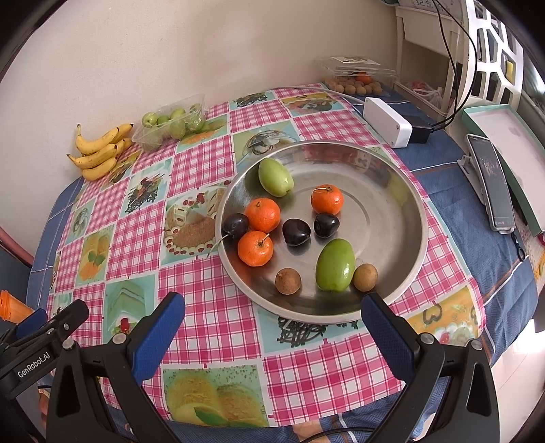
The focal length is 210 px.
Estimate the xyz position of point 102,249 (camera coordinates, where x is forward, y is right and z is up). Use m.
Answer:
(0.286, -0.307, -0.027)

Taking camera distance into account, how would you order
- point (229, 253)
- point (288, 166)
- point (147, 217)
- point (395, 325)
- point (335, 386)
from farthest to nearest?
1. point (147, 217)
2. point (288, 166)
3. point (229, 253)
4. point (335, 386)
5. point (395, 325)

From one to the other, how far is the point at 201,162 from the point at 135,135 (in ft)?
0.74

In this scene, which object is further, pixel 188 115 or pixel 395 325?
pixel 188 115

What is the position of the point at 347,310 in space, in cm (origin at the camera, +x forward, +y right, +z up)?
(15.8, 6.3, -6.4)

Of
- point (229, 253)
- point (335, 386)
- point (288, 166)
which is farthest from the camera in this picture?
point (288, 166)

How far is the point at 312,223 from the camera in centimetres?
23.6

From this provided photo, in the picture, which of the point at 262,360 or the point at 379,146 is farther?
the point at 379,146

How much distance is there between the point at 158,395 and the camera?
15.5cm

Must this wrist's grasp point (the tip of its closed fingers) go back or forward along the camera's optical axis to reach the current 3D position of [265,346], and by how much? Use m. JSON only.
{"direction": "forward", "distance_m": 0.048}

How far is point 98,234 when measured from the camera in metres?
0.31

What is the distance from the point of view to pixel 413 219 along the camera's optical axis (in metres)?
0.19

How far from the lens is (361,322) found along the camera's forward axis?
17.0cm

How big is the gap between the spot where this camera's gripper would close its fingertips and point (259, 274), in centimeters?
8.1

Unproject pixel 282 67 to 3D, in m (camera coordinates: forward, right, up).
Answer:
(0.412, 0.029, 0.428)

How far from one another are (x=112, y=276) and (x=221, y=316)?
20.2 cm

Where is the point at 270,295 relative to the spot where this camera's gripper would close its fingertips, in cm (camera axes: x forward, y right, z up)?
(5.8, -0.2, -2.0)

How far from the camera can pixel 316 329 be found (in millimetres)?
177

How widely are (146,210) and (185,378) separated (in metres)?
0.26

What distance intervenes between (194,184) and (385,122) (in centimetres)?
32.9

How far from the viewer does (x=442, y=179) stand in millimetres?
233

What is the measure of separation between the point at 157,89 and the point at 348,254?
578 millimetres

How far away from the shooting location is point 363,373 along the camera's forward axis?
14.3cm

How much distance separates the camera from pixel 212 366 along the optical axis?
0.17 meters

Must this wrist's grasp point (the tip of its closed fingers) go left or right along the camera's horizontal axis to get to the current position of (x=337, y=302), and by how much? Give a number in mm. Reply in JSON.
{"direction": "right", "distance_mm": 60}

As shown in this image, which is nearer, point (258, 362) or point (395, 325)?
point (395, 325)

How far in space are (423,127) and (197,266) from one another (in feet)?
1.34
